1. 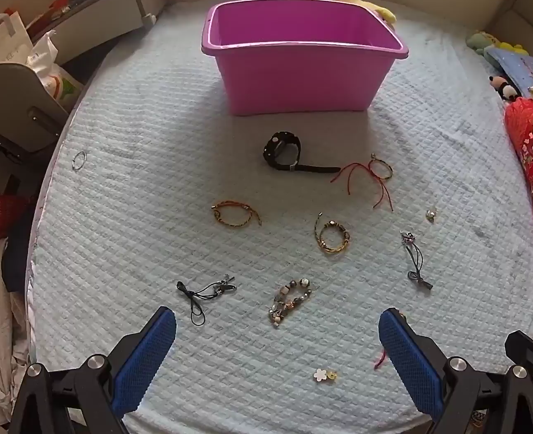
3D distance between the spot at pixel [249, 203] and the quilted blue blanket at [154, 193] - 18.5 centimeters
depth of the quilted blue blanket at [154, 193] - 44.2 centimeters
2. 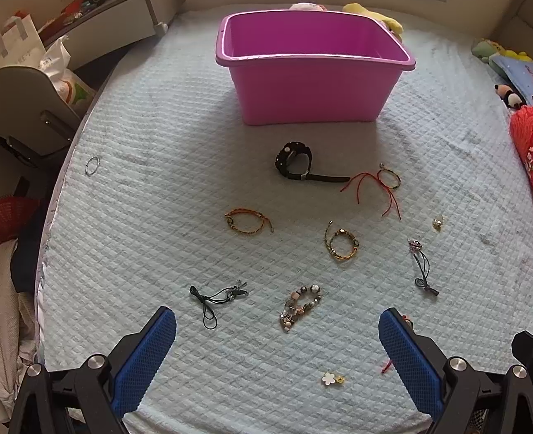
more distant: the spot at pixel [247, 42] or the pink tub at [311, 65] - the spot at pixel [247, 42]
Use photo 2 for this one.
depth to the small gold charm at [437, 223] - 40.4 centimeters
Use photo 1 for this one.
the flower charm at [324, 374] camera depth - 31.5 centimeters
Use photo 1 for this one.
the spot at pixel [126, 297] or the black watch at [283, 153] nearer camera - the spot at pixel [126, 297]
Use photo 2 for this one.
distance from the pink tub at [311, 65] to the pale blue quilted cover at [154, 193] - 37.0 centimeters
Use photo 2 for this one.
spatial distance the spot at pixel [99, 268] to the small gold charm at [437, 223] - 66.0 centimeters
